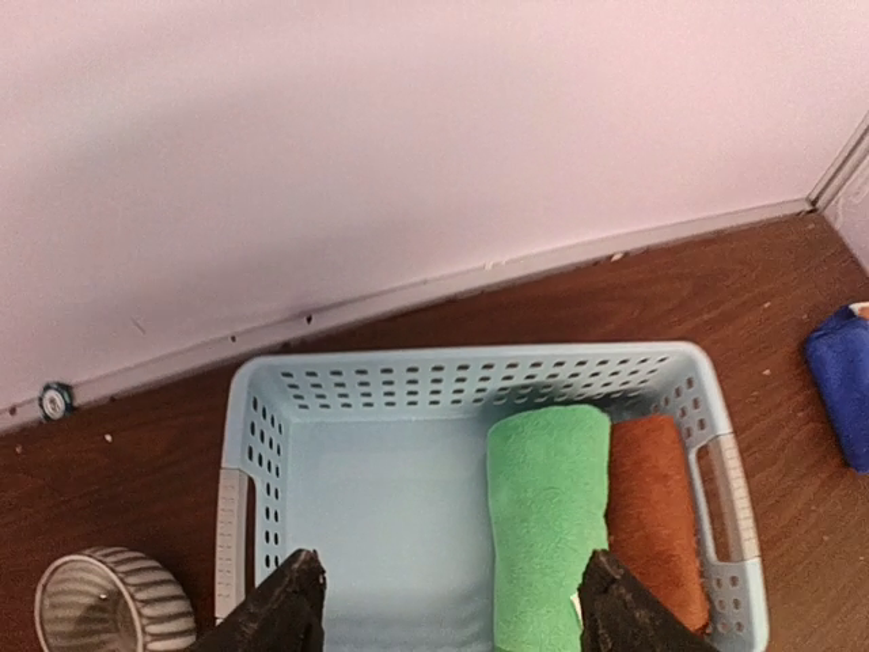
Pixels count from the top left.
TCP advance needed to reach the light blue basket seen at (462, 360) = 17.6 centimetres.
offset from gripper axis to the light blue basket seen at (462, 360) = Right: 0.7 centimetres and down: 3.4 centimetres.
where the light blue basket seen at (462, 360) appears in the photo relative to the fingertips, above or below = Above.
